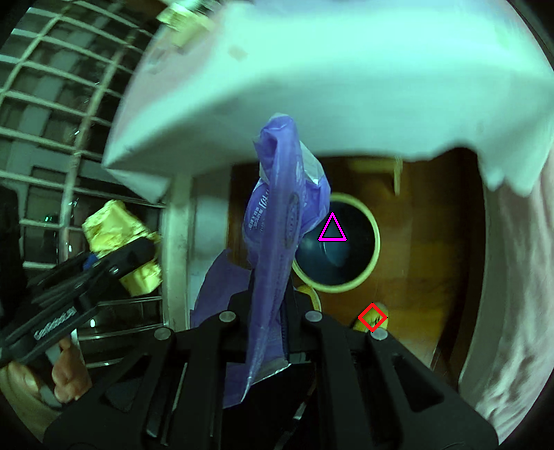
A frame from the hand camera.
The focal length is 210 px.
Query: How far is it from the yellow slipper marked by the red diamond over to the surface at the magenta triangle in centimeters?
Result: 35.6
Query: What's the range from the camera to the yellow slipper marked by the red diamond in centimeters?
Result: 61.7
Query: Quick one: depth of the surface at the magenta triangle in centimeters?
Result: 73.0
